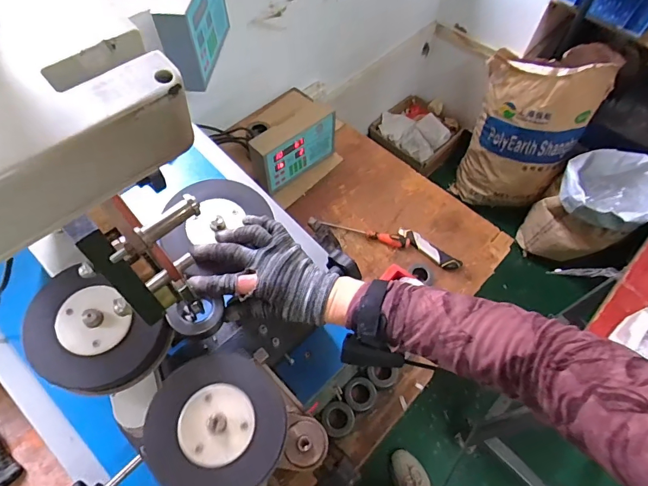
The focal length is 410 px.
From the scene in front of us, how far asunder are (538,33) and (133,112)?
1714 mm

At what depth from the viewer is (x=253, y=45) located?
1045 mm

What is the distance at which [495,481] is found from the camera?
1.26m

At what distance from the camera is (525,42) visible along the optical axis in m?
1.51

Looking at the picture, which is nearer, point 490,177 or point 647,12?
point 647,12

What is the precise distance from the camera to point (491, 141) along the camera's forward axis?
155.9cm

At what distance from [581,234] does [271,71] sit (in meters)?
1.23

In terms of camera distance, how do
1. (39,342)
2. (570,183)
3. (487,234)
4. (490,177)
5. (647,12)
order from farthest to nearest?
1. (490,177)
2. (570,183)
3. (647,12)
4. (487,234)
5. (39,342)

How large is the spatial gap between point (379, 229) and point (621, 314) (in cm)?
54.1

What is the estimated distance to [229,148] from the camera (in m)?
1.08

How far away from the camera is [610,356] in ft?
1.01

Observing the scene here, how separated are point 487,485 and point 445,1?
165.9 cm

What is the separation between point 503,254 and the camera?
989 millimetres

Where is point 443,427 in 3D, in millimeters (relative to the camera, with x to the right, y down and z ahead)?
(387, 597, 1338)

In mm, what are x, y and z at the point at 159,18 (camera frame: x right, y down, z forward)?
(-271, -371, 682)

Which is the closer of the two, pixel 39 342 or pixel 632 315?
pixel 39 342

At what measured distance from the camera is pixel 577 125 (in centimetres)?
139.9

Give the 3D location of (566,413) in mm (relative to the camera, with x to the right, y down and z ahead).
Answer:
(182, 128, 311)

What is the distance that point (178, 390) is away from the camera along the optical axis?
0.41 m

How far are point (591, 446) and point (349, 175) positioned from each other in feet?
2.85

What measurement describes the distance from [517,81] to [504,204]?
1.657ft

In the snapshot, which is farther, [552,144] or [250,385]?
[552,144]

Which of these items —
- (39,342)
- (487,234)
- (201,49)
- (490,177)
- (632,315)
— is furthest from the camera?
(490,177)
